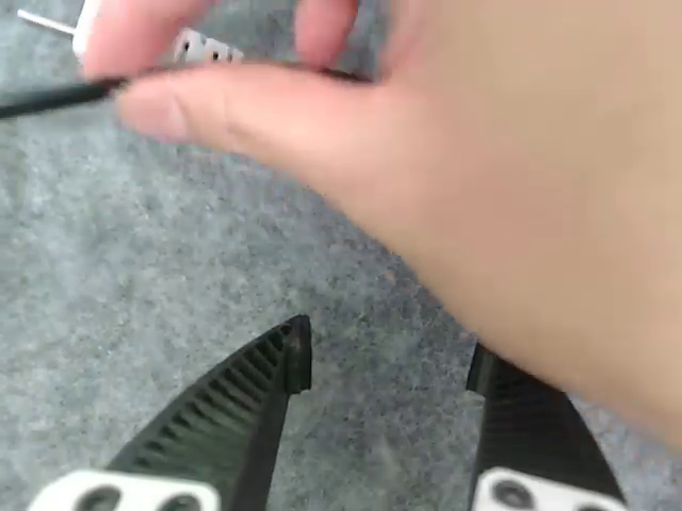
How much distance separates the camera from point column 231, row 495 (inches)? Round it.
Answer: 3 inches.
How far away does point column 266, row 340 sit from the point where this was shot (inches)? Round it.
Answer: 5 inches.
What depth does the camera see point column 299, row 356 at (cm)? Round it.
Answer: 11 centimetres.
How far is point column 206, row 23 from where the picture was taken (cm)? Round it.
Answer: 13 centimetres.
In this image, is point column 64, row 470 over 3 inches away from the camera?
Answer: Yes.
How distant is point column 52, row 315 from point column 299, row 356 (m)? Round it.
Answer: 0.06 metres.
